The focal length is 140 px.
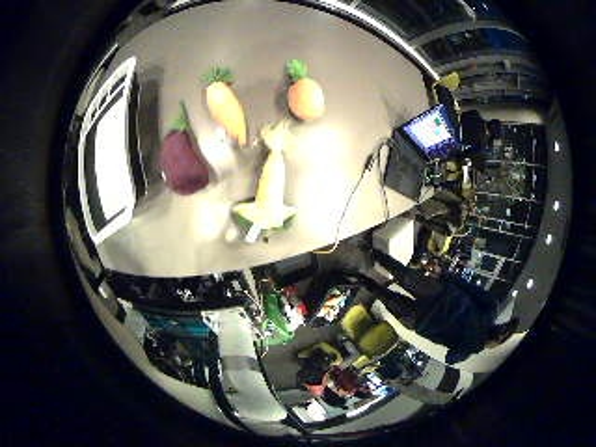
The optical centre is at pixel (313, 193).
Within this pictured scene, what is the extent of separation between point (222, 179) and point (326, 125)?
31.5cm

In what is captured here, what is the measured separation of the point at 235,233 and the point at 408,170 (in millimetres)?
722

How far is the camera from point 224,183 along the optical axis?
0.952ft

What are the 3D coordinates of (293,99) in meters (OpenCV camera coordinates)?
(-0.052, -0.195, 0.283)

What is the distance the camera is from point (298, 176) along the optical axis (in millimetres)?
371

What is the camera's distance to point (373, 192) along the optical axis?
506mm

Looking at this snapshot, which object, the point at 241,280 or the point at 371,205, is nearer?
the point at 371,205

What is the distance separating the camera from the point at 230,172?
294mm

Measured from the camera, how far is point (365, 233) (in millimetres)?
1449

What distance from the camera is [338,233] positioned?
1.468 feet

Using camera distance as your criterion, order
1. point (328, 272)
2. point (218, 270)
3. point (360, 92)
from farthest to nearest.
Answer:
1. point (328, 272)
2. point (360, 92)
3. point (218, 270)

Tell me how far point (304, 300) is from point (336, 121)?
155.4 cm

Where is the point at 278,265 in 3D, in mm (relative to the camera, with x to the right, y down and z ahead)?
(-305, 636, 1016)

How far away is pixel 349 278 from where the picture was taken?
1.35m

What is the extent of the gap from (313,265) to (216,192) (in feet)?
3.57

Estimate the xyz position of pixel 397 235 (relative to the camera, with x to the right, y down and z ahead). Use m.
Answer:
(0.816, 0.493, 1.240)

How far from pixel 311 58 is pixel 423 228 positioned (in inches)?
114.02

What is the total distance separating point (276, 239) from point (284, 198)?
0.12 metres

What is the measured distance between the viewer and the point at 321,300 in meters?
0.93

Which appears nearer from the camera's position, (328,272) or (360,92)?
(360,92)

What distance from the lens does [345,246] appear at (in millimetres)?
1333

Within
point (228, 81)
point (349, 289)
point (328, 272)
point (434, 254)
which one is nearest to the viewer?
point (228, 81)

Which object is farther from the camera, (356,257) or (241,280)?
(356,257)
